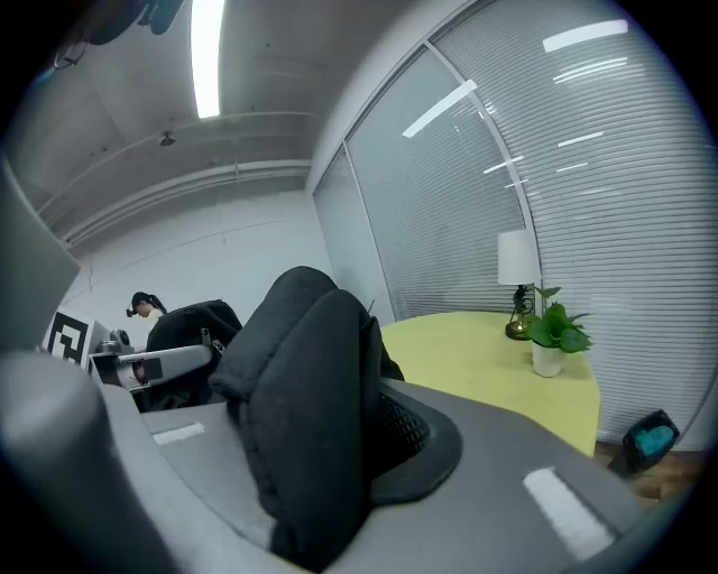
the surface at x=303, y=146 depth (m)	2.11
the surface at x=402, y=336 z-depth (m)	0.85
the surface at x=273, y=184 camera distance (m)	2.27
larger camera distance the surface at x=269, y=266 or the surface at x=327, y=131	surface at x=269, y=266
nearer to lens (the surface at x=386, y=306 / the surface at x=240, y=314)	surface at x=386, y=306
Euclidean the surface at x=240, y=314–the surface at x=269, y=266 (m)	0.78
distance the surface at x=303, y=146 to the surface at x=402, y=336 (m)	2.97
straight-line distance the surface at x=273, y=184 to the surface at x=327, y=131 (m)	1.25
